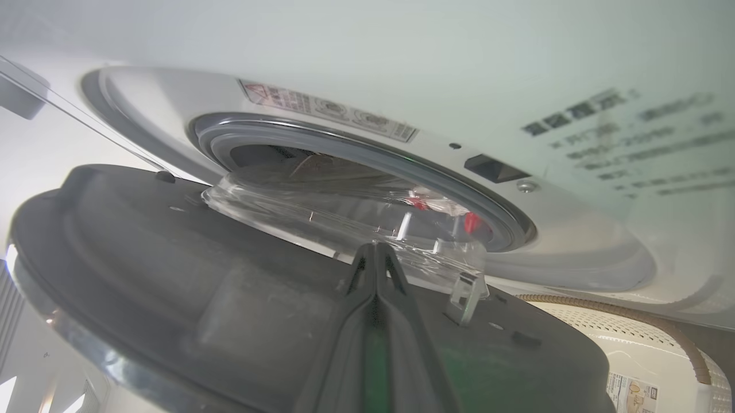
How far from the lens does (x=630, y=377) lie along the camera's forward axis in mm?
405

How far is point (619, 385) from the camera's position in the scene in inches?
16.31

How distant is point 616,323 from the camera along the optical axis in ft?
1.224
